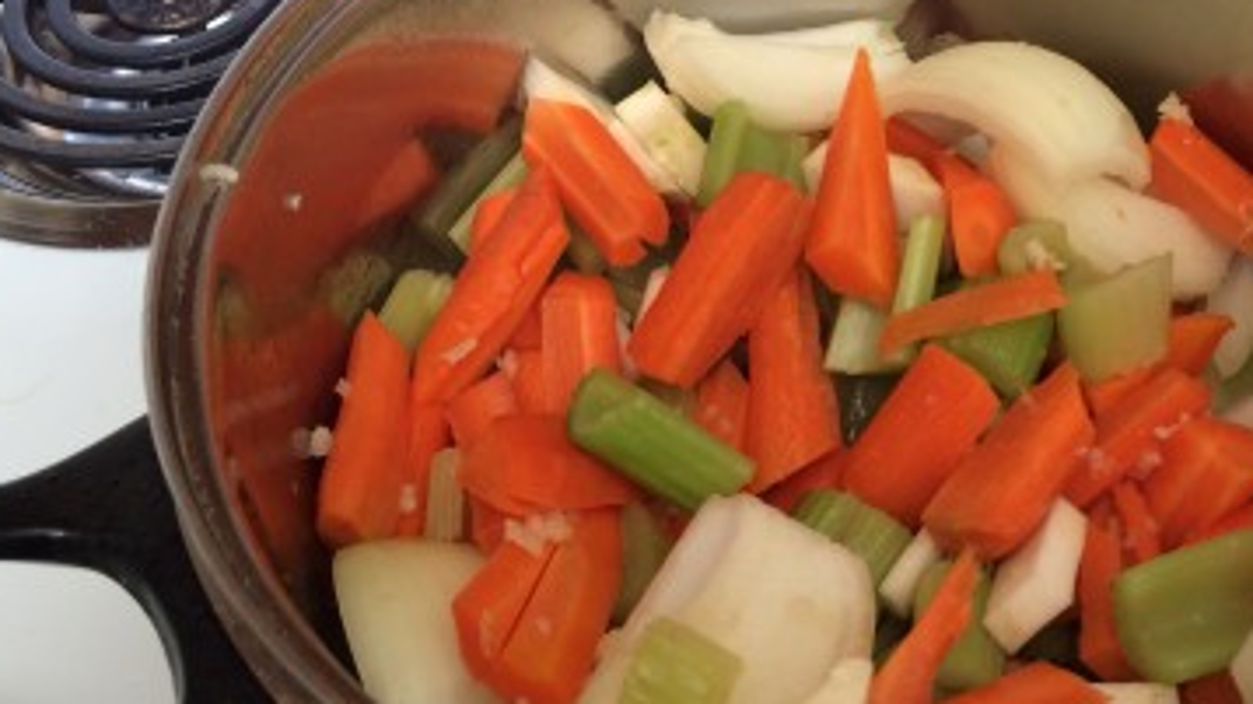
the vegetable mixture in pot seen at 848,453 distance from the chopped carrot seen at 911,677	2.5 in
